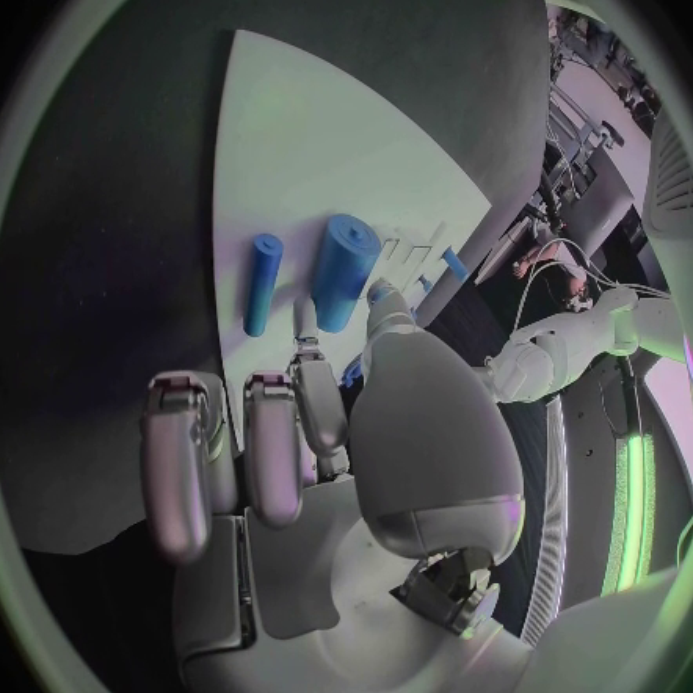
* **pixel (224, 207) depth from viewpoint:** 7 cm
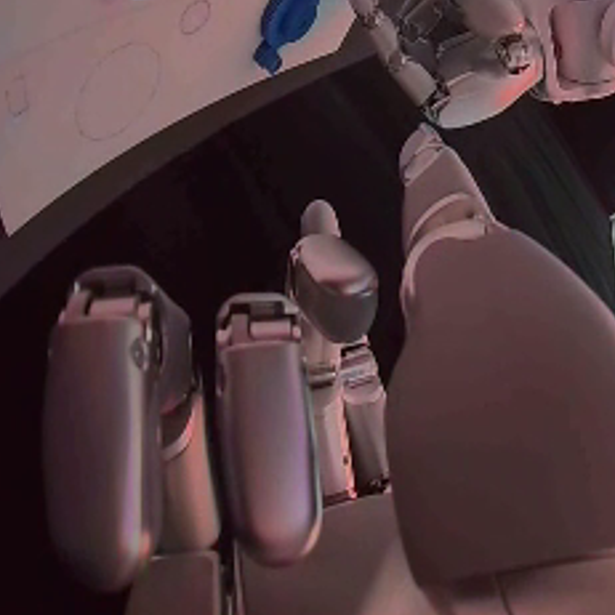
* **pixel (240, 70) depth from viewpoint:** 31 cm
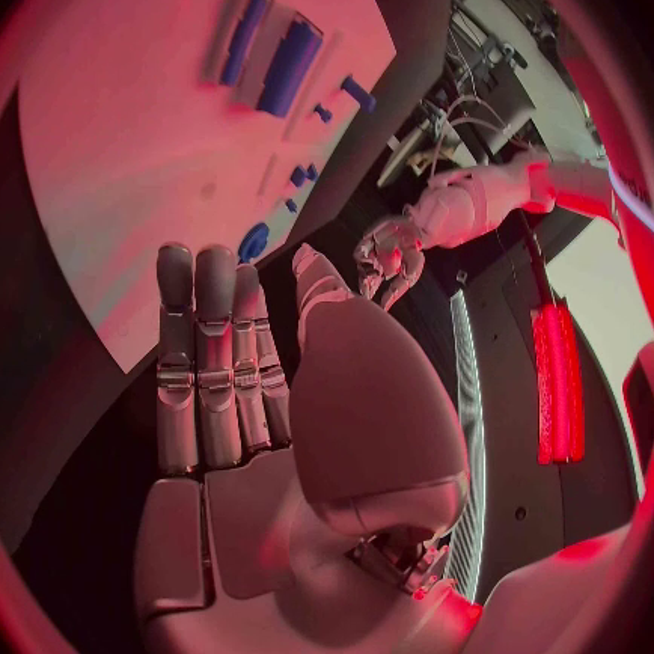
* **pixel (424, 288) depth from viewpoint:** 236 cm
